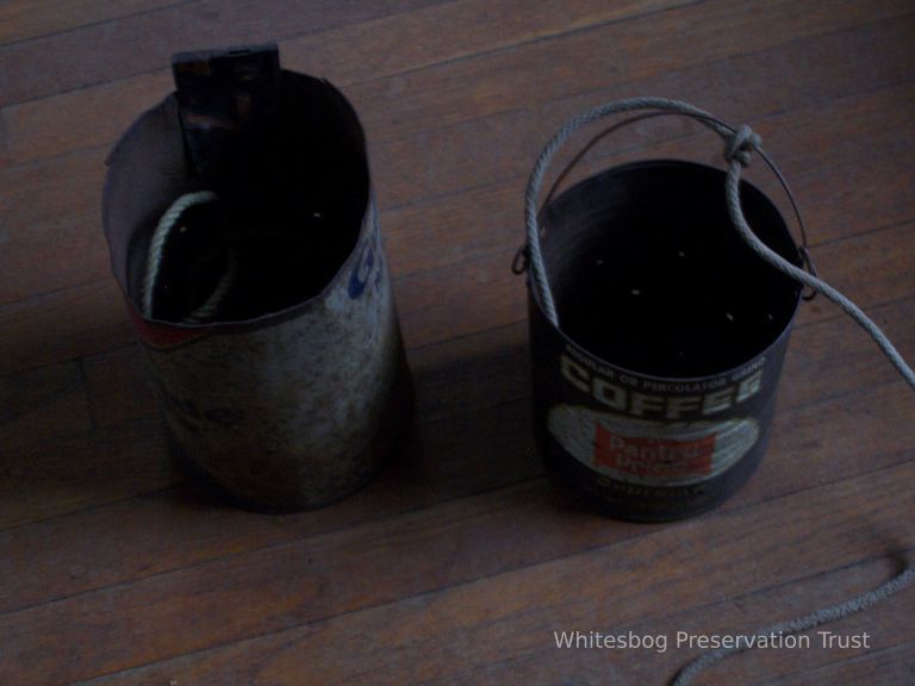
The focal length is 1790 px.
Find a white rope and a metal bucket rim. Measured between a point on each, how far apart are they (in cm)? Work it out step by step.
White rope: at (159, 251), depth ≈ 97.9 cm
Metal bucket rim: at (653, 375), depth ≈ 101.0 cm
Difference across the image ≈ 28.2 cm
Depth difference = 101.0 - 97.9 = 3.1 cm
Distance = √(difference across the image² + depth difference²) = √(28.2² + 3.1²) = 28.4 cm
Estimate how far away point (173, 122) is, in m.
0.981
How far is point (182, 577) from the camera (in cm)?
101.1
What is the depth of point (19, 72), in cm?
123.1
